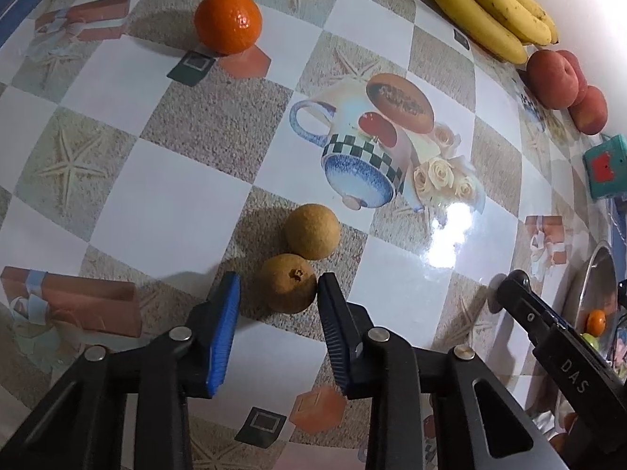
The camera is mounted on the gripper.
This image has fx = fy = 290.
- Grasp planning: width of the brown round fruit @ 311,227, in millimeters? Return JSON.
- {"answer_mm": 24}
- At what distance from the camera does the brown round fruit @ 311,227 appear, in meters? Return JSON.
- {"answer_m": 0.122}
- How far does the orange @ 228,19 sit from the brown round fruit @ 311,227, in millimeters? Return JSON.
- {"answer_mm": 113}
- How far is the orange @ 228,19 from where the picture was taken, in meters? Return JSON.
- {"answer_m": 0.127}
